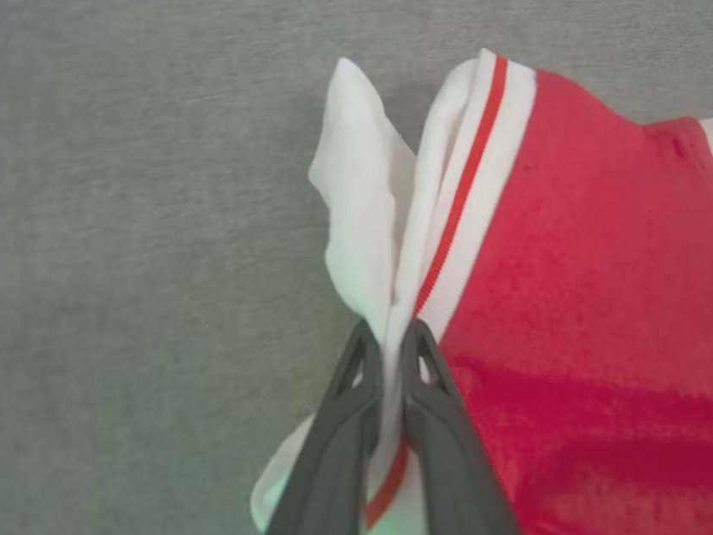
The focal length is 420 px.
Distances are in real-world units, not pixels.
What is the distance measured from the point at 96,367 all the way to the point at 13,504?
0.050 meters

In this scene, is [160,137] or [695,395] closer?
[695,395]

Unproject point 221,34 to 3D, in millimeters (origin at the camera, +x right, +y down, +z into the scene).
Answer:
(-52, -90, 163)

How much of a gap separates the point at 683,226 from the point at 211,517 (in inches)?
7.47

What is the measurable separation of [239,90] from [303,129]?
2.8 cm

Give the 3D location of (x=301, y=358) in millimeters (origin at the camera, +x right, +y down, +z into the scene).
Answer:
(-19, 31, 147)

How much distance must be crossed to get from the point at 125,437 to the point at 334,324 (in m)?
0.077

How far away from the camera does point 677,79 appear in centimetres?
16.3

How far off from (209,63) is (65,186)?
6.8 cm

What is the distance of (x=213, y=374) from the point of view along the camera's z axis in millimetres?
146

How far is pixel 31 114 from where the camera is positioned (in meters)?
0.158

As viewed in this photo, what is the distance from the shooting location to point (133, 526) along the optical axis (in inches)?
5.52

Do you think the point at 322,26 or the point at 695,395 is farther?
the point at 322,26

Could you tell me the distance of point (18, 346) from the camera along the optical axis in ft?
0.481

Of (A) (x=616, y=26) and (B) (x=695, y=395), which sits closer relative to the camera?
(B) (x=695, y=395)

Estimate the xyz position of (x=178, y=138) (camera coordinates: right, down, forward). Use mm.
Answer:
(-64, -47, 157)

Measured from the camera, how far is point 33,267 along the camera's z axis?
150mm

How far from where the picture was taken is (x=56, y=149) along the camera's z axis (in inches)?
6.15

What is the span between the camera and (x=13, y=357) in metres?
0.146

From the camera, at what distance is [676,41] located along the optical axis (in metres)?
0.166

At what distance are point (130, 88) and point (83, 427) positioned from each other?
120mm
